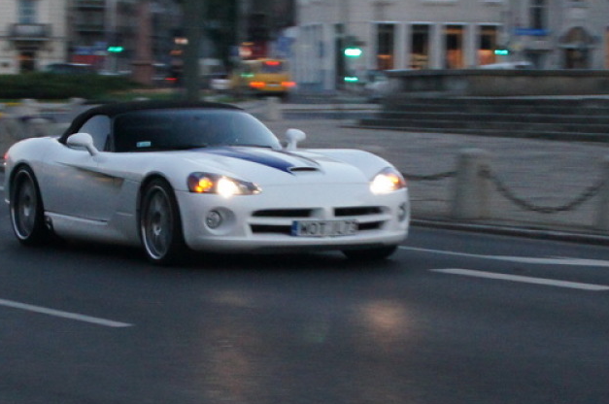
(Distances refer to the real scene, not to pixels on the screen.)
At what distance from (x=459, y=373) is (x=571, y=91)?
3475 centimetres

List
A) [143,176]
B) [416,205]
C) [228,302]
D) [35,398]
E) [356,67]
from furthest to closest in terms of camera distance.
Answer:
[356,67] → [416,205] → [143,176] → [228,302] → [35,398]

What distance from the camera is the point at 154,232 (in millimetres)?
13667

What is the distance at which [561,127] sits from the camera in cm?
3532

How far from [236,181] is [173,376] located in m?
4.94

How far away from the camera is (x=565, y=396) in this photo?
783cm

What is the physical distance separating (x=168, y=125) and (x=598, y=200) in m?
5.30

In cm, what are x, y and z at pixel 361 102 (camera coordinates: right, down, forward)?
(220, -383, 6811)

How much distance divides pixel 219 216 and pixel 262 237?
363mm

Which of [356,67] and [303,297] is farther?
[356,67]

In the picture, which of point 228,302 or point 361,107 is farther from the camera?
point 361,107

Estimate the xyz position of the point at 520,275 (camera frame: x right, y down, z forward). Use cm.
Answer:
(159, 54, 1320)

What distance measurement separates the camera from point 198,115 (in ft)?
48.6

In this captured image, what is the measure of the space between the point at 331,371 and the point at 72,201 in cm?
665

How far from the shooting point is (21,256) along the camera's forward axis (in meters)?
14.4

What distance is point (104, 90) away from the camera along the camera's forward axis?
6947 centimetres

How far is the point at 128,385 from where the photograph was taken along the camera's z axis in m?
8.05

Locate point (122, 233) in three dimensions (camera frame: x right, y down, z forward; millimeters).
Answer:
(-1449, 253, 14073)

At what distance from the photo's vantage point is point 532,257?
15.0 meters

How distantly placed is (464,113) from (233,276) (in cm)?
2603

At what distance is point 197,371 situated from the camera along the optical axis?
8471 millimetres

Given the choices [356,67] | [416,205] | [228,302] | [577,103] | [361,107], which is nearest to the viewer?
[228,302]

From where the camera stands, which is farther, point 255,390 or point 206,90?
point 206,90
